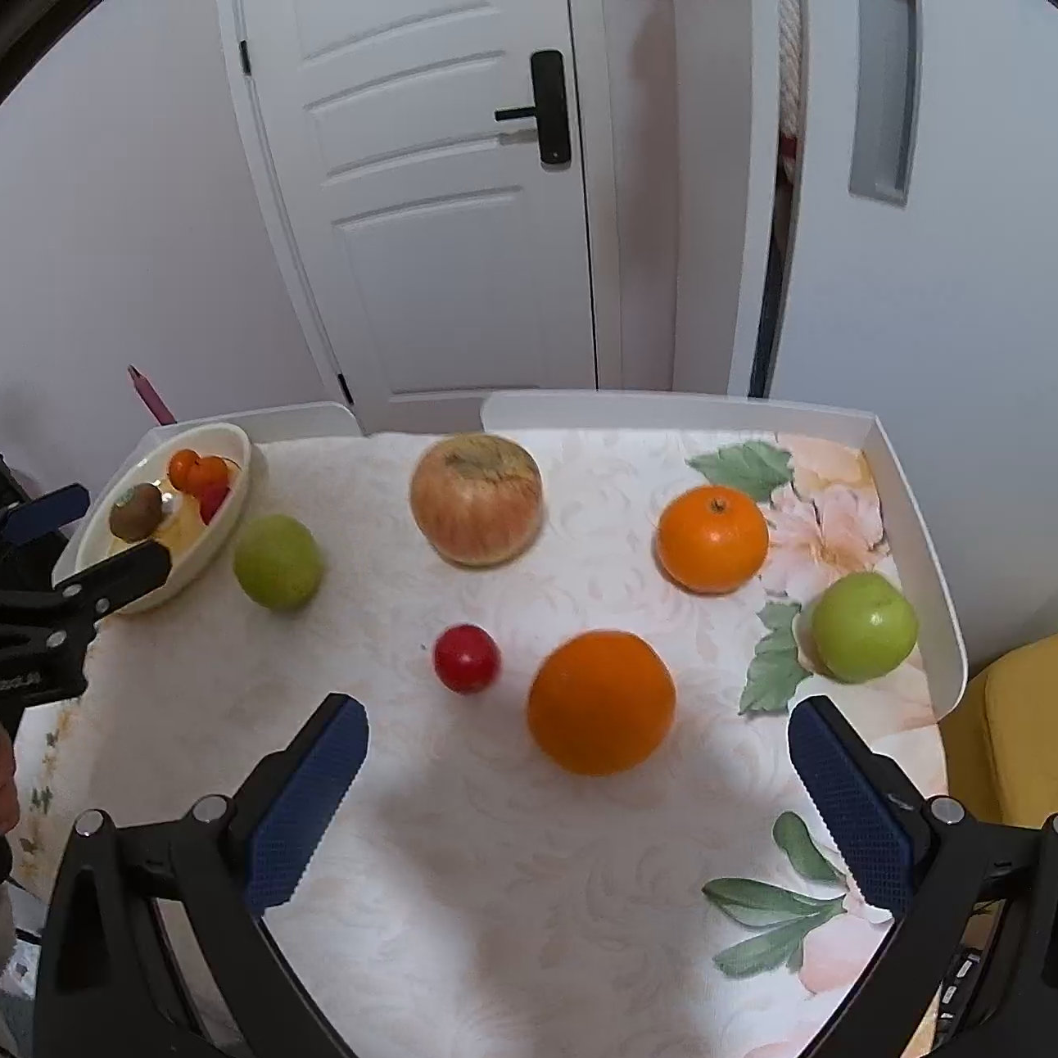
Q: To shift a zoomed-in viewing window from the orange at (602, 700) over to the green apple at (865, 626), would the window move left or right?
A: right
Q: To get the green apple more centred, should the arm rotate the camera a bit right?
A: yes
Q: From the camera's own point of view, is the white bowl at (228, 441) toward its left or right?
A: left
